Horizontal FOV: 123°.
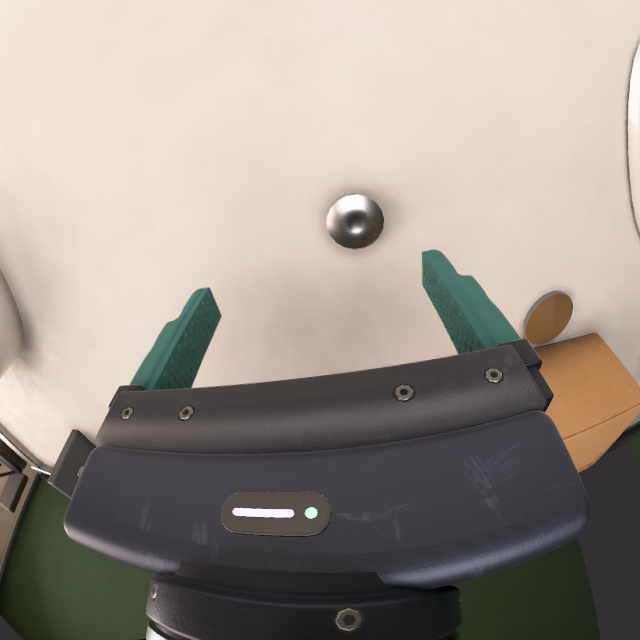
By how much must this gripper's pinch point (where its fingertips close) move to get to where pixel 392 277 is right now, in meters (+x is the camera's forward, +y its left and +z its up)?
(0.085, -0.062, 0.016)

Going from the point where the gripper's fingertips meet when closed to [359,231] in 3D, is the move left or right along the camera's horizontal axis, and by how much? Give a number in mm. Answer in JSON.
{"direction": "right", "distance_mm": 29}

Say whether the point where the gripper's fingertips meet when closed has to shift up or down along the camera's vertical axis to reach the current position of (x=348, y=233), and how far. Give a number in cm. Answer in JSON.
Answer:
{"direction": "up", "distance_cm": 4.1}

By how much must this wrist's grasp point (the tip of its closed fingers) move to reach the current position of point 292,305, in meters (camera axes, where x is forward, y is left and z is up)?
(0.102, 0.021, -0.006)

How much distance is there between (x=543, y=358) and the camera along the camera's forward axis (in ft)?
0.867

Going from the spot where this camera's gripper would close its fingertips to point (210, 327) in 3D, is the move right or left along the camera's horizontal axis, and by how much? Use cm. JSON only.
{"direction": "left", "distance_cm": 5.3}

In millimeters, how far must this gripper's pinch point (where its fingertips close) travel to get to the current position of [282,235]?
83

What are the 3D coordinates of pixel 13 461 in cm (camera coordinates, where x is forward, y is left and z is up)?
(158.1, 305.3, -140.9)

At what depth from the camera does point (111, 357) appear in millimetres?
298

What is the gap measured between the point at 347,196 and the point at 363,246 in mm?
38

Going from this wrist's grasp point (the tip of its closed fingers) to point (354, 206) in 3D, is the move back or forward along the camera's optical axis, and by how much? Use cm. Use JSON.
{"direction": "forward", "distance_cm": 3.5}

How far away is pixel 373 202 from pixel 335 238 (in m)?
0.037

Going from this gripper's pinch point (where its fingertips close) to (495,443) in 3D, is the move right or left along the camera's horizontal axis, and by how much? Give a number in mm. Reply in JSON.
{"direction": "right", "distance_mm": 34}

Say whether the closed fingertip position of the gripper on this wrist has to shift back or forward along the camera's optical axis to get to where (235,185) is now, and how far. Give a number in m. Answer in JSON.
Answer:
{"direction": "forward", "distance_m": 0.041}

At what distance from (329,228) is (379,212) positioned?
3.6 cm

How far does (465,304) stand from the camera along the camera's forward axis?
99mm

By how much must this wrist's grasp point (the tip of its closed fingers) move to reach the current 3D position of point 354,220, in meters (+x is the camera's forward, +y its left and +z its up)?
(0.042, -0.026, 0.049)

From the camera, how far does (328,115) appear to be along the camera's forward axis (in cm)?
16.4

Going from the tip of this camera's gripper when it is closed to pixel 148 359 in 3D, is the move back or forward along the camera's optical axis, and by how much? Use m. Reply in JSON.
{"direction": "back", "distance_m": 0.045}

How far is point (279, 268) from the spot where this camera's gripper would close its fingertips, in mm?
90
